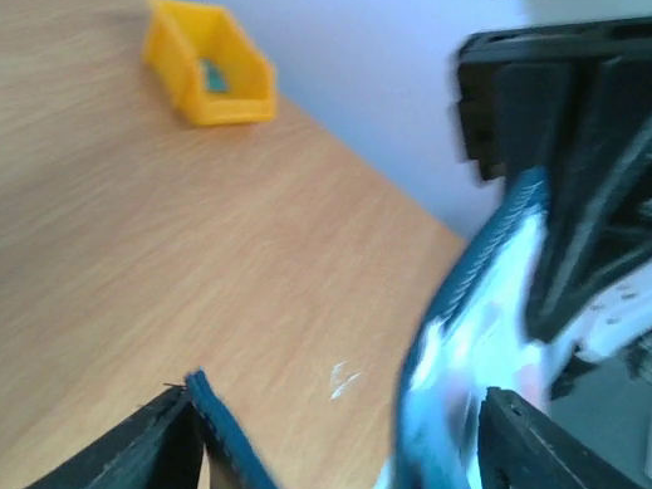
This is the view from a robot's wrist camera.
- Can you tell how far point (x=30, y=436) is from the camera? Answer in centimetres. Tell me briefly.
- Looks like 34.6 centimeters.
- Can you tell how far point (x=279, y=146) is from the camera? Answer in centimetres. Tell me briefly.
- Looks like 69.7 centimeters.
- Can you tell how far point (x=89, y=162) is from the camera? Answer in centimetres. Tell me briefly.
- Looks like 51.8 centimeters.
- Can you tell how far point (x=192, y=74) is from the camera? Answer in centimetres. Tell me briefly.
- Looks like 58.9 centimeters.
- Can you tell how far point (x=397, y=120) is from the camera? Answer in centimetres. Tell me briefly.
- Looks like 76.9 centimeters.
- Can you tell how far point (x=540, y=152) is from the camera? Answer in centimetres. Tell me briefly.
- Looks like 13.0 centimeters.
